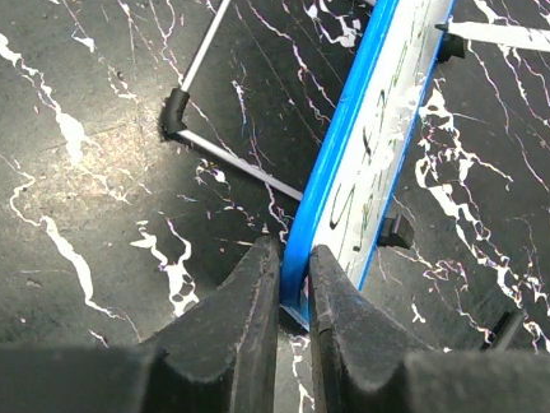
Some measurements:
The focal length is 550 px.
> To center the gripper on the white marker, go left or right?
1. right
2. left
1. right
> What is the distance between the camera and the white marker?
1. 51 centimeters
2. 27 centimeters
2. 27 centimeters
